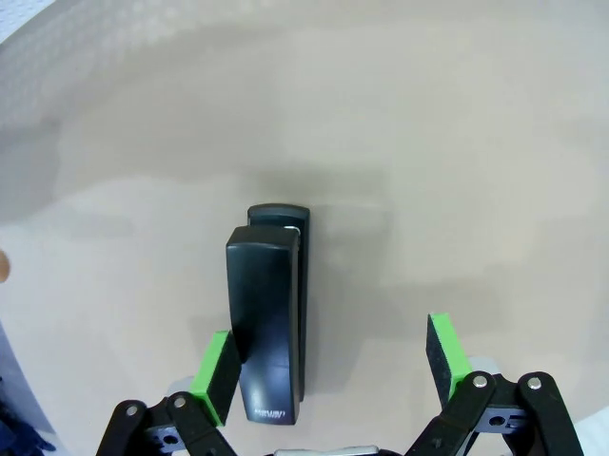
In this picture, how far from the camera is the spot at pixel (285, 235) (cm)? No need to be exact.
14 centimeters
distance from camera to the spot at pixel (245, 282) (cm)? No need to be exact.
14 centimeters
Find the depth of the spot at pixel (192, 240). (Unit: cm) No need to be exact.
19 centimeters
What's the depth to the spot at pixel (432, 300) (cm)? No need to be exact.
19 centimeters
